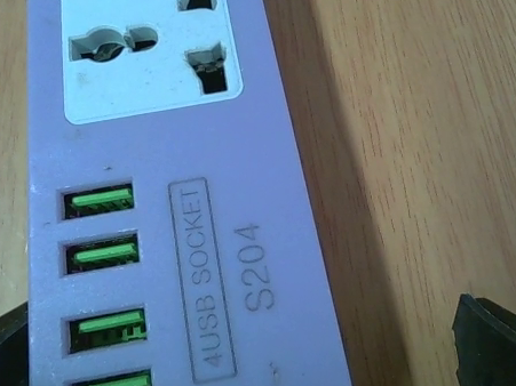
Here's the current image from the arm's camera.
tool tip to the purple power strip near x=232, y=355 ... 2.6cm
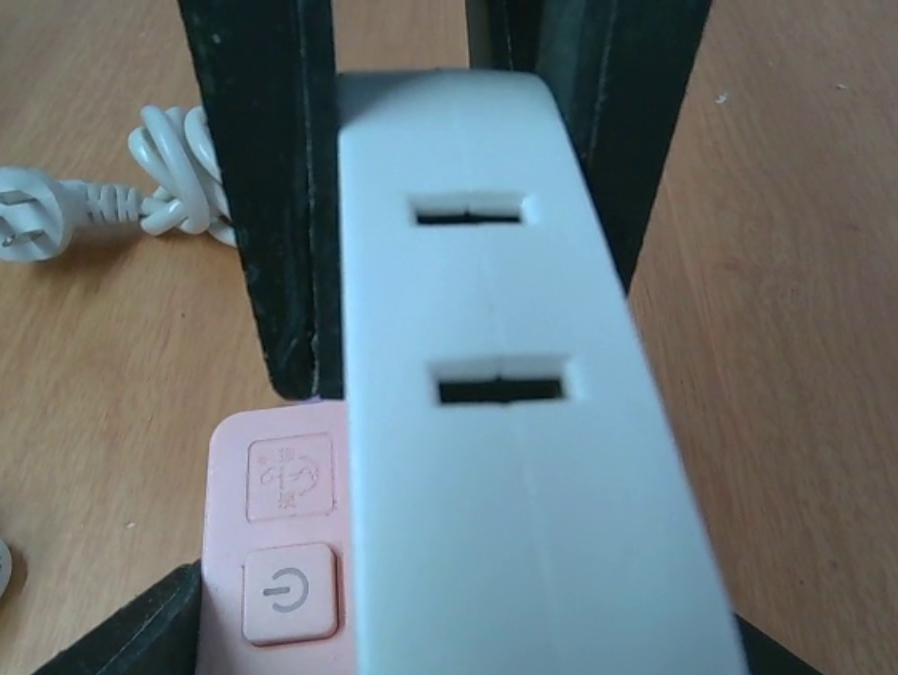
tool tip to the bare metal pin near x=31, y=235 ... 20.4cm
